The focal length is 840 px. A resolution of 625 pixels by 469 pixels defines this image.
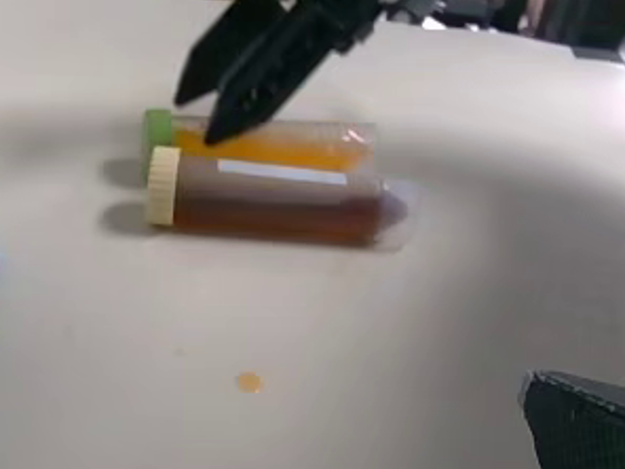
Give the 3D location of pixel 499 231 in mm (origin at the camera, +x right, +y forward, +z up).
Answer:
(84, 403, 0)

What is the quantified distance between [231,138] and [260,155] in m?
0.02

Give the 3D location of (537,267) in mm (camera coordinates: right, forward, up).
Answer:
(95, 378, -15)

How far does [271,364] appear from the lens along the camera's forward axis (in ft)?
0.93

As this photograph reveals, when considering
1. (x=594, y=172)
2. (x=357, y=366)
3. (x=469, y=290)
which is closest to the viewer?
(x=357, y=366)

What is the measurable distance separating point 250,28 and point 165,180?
113 millimetres

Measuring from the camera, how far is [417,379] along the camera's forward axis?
290 millimetres

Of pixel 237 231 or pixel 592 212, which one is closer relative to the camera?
pixel 237 231

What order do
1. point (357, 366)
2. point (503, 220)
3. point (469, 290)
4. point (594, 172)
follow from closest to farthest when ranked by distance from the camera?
1. point (357, 366)
2. point (469, 290)
3. point (503, 220)
4. point (594, 172)

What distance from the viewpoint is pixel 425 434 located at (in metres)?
0.26

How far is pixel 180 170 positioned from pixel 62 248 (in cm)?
6.3

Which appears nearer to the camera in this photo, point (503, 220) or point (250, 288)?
point (250, 288)

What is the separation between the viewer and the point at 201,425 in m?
0.25

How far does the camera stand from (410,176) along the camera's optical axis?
1.457 ft

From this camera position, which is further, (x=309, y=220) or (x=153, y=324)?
(x=309, y=220)

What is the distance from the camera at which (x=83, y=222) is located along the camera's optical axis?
356 millimetres

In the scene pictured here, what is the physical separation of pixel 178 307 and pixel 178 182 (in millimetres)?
74

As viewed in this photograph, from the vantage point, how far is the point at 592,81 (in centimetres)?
65.8

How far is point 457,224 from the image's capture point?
404 millimetres

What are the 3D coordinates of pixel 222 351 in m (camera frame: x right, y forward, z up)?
(-0.031, 0.288, -0.041)

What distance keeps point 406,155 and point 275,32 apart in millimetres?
111

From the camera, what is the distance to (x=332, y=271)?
1.144ft

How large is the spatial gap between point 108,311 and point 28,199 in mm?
98
